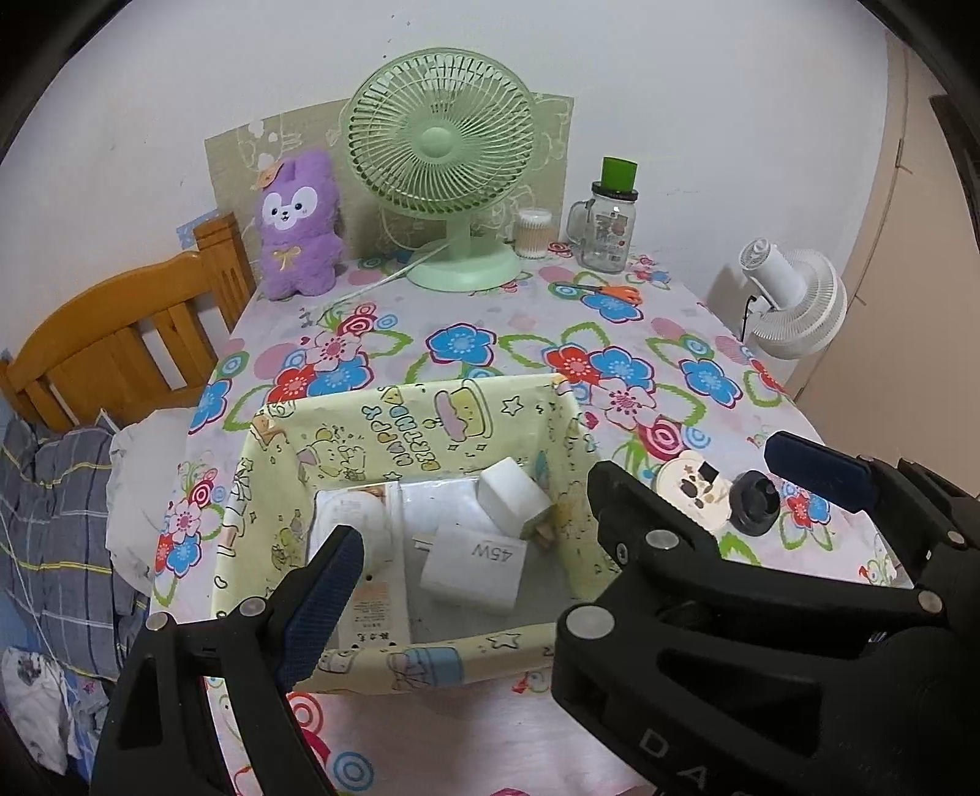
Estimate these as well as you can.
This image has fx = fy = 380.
The green lid lies, in relation to the flat white packet, on the right side of it in the image.
The flat white packet, as compared with the white clip fan near (791, 300), is found further to the left in the image.
The white cube-shaped adapter, compared to the purple plush toy, appears on the right side in the image.
compared to the purple plush toy, the open yellow patterned box near (539, 392) is more to the right in this shot.
Vertical direction in the photo, the purple plush toy to the flat white packet: down.
direction to move the green desk fan near (441, 160) to reach the green lid, left or right: right
The way the white clip fan near (791, 300) must go, vertically in the frame, to land at the white cube-shaped adapter is down.
In image terms, the vertical direction the open yellow patterned box near (539, 392) must move to reach the green desk fan near (441, 160) is up.
